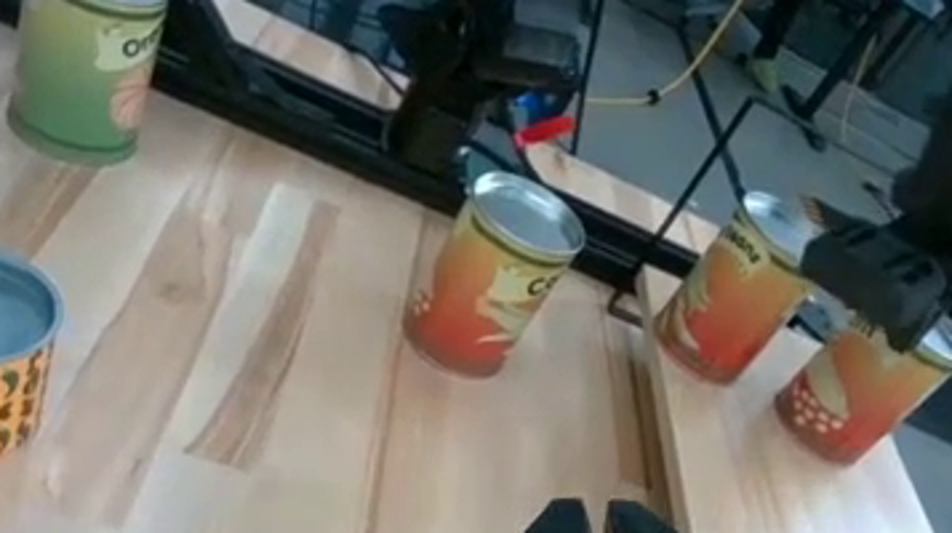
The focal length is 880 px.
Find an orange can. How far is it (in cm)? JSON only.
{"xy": [740, 297], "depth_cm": 50.5}
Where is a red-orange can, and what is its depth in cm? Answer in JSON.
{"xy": [865, 382], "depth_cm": 52.4}
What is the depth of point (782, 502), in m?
0.495
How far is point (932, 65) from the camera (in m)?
4.476
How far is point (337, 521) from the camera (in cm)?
39.4
